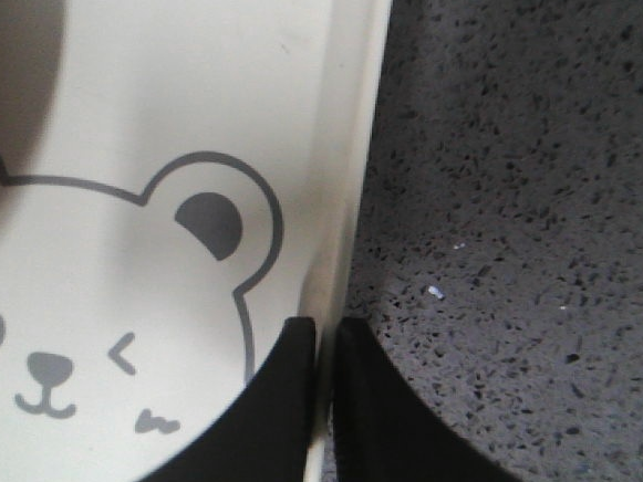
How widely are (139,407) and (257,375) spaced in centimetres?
6.6

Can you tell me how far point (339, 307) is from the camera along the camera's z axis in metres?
0.136

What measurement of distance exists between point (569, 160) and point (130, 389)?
0.430 ft

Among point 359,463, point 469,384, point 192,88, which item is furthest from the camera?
point 469,384

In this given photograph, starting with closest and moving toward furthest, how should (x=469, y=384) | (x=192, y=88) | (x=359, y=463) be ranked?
1. (x=359, y=463)
2. (x=192, y=88)
3. (x=469, y=384)

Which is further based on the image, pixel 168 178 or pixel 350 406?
pixel 168 178

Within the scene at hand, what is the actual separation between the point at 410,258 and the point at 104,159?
8.6 cm

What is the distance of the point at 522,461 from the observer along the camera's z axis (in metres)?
0.156

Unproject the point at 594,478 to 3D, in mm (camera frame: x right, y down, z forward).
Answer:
(75, 65, 154)

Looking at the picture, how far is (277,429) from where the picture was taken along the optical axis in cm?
7.6

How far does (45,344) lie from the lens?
14.2cm

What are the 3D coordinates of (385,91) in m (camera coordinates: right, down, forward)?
(0.018, -0.043, 0.156)

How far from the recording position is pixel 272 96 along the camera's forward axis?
13.7 centimetres

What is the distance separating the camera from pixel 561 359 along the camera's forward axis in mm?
153

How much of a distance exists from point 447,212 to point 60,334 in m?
0.107

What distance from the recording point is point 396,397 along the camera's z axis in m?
0.085

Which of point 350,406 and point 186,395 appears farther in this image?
point 186,395

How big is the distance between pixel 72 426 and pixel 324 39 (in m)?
0.118

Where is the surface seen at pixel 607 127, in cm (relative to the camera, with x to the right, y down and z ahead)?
(7.8, -3.1, 14.8)

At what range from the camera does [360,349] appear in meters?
0.100

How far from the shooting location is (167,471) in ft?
0.214

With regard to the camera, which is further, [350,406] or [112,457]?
[112,457]

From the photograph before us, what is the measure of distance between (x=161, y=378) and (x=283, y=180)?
0.194 feet
